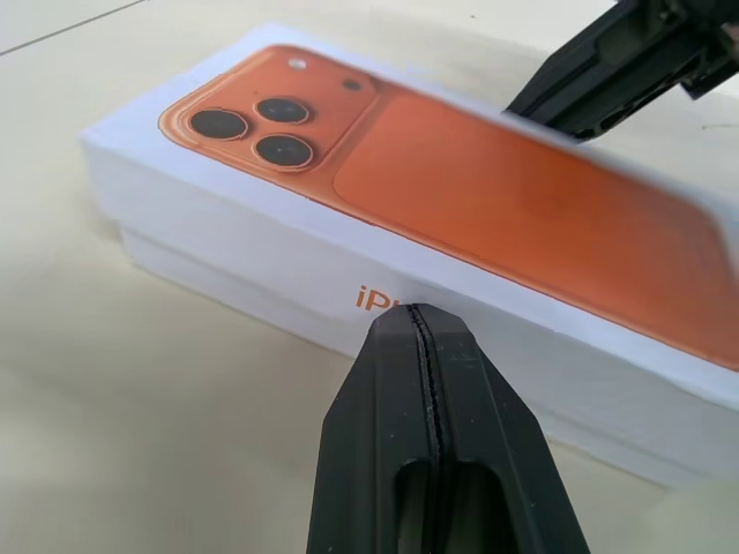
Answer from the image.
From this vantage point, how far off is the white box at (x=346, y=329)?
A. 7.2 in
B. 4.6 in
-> B
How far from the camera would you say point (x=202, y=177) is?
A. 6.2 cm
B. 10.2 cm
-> B
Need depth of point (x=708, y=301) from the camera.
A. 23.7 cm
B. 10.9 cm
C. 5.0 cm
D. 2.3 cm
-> B
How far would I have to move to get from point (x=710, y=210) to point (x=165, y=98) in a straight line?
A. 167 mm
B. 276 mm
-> A
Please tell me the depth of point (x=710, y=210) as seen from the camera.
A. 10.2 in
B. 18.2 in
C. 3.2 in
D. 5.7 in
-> D
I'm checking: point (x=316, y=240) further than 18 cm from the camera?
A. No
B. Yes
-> A
